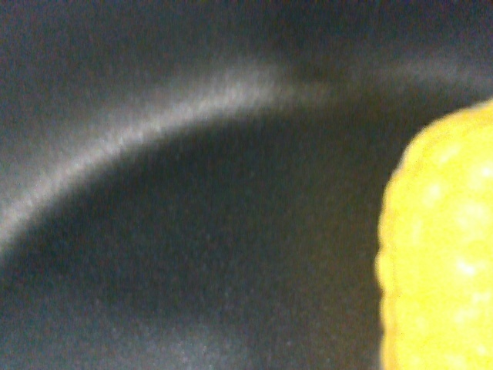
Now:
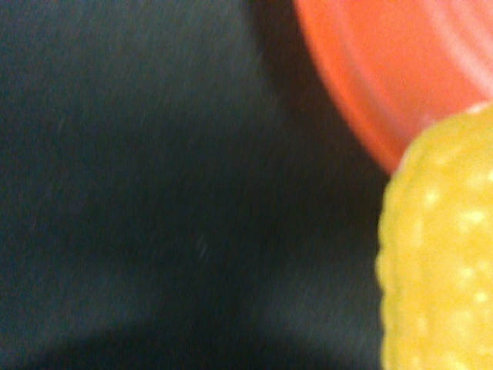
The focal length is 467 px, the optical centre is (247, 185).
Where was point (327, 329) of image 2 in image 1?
out of view
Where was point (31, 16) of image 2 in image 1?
out of view
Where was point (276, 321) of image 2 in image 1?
out of view
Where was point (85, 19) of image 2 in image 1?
out of view
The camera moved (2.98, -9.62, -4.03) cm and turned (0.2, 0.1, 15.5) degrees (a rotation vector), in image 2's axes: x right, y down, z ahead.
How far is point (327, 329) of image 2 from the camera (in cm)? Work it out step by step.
In image 1: out of view, so can't triangulate
Depth ≈ 13.2 cm
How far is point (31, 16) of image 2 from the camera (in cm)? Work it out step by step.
In image 1: out of view, so can't triangulate
Depth ≈ 13.4 cm
